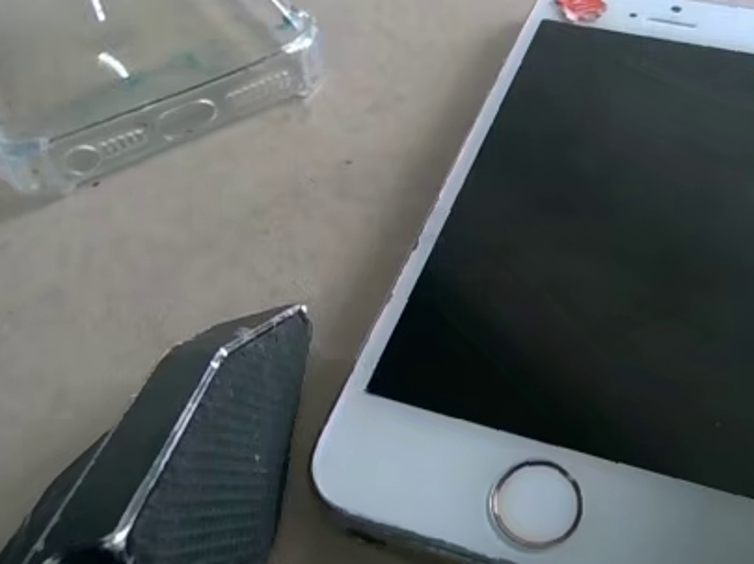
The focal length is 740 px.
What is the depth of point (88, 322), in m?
0.110
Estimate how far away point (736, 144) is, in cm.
12.0
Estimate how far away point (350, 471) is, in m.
0.086
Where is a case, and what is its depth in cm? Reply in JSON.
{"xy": [108, 36], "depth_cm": 15.5}
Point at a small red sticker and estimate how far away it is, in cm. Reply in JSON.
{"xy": [579, 8], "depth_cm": 14.1}
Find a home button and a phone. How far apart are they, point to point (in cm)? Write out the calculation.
Home button: pixel (533, 503), depth ≈ 8.4 cm
Phone: pixel (563, 414), depth ≈ 9.1 cm
Offset across the image ≈ 1.0 cm
Depth offset = 9.1 − 8.4 = 0.7 cm
Total distance = √(offset across the image² + depth offset²) = √(1.0² + 0.7²) = 1.2 cm
